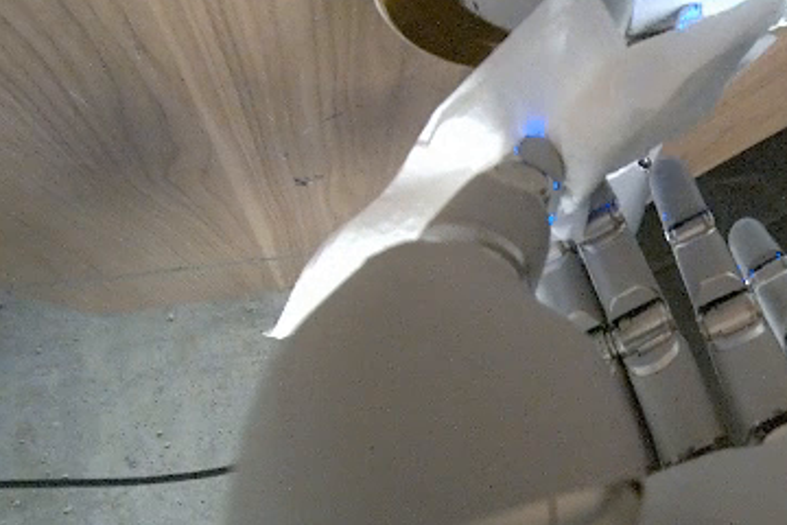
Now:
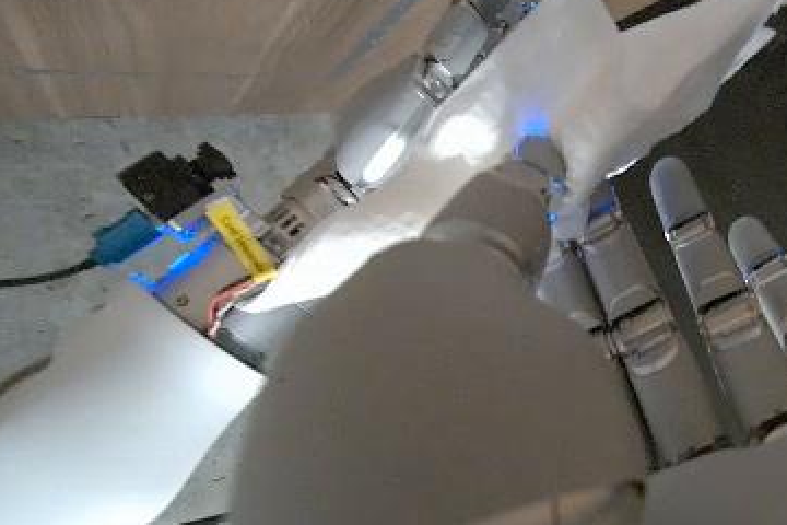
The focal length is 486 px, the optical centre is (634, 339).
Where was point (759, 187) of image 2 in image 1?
out of view
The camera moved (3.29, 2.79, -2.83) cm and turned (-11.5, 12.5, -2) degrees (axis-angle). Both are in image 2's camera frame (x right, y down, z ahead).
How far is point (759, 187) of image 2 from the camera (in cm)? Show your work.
Match in image 1: out of view, so can't triangulate
Estimated depth ≈ 53.8 cm
